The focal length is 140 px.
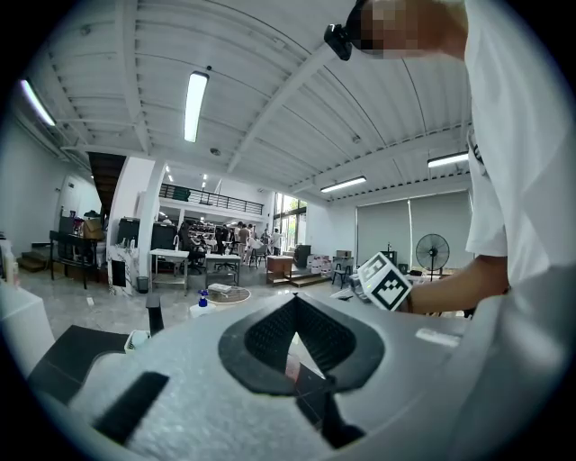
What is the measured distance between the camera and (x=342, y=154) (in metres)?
2.353

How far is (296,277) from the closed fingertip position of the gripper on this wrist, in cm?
393.1

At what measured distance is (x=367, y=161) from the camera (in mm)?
2246

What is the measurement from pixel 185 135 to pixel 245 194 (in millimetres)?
3960

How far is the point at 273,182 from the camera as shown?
3.682m

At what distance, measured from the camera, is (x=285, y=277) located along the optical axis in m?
3.734

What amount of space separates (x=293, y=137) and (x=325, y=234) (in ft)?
12.228

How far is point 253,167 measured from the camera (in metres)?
3.071

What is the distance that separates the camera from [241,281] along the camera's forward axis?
3058 millimetres

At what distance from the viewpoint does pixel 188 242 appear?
2.738 meters

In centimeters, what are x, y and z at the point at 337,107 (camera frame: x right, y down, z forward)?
(61.2, -159.2, 136.6)

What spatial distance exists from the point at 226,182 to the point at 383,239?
20.512 ft

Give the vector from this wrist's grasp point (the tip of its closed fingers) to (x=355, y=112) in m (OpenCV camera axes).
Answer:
(0.874, -1.628, 1.266)

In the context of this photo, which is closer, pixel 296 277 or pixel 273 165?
pixel 273 165

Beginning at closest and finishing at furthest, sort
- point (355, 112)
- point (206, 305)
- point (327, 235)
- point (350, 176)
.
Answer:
point (206, 305), point (355, 112), point (350, 176), point (327, 235)

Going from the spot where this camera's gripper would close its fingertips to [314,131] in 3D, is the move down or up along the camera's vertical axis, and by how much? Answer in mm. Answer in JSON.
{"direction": "up", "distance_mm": 1605}

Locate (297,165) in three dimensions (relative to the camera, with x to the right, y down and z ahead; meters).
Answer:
(0.169, -1.461, 2.912)

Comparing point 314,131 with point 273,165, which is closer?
point 314,131

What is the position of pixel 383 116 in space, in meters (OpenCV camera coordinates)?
(1.291, -1.558, 1.321)

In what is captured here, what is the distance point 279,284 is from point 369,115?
3.890 metres

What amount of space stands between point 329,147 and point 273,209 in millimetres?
3579

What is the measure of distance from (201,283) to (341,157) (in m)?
3.960

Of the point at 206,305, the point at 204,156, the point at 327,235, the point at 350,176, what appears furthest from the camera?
the point at 327,235

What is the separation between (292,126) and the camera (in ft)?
5.870

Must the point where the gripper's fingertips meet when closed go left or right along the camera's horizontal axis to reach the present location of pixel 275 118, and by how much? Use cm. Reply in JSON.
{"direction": "left", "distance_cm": 21.3}

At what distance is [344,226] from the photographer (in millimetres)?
4564

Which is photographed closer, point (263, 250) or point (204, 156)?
point (204, 156)
